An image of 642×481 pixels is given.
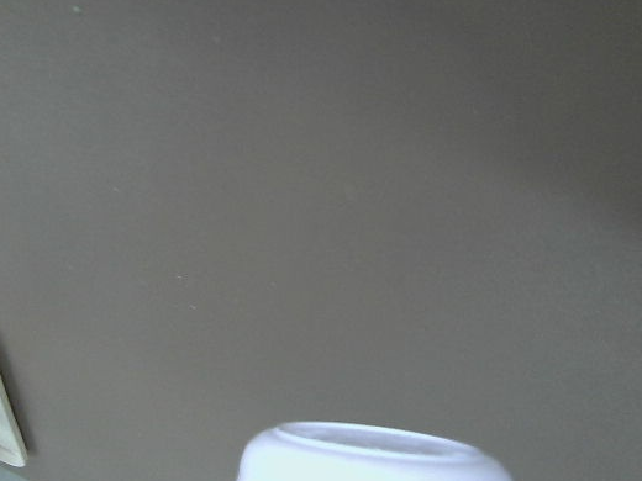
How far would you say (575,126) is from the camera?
0.703ft

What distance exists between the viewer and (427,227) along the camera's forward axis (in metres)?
0.266

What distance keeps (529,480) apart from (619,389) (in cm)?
10.5

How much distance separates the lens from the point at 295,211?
28.9 cm

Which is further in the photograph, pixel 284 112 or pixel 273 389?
pixel 273 389

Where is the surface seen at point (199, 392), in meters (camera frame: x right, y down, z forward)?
(-0.093, 0.117, 0.437)

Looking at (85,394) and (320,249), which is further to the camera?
(85,394)

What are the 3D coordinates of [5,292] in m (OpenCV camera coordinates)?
(-0.249, 0.042, 0.448)

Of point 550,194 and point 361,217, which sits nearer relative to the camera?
point 550,194

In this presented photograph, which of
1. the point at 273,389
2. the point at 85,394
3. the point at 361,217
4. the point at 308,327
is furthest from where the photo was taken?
the point at 85,394

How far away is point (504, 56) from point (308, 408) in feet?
0.894

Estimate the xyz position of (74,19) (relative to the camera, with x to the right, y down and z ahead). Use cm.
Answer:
(-11.3, -10.2, 26.2)

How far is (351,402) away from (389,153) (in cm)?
19.0

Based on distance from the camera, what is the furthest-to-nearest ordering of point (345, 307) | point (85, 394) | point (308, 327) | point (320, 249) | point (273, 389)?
1. point (85, 394)
2. point (273, 389)
3. point (308, 327)
4. point (345, 307)
5. point (320, 249)

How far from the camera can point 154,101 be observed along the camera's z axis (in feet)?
0.907

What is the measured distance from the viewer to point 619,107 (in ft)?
0.673

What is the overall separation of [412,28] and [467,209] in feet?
0.267

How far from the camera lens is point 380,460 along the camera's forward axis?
81 mm

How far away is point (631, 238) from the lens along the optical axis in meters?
0.235

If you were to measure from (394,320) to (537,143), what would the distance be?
5.00 inches

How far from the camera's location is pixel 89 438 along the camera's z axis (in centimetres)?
57.2

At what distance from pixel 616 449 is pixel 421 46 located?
243 millimetres

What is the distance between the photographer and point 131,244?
35.3 centimetres
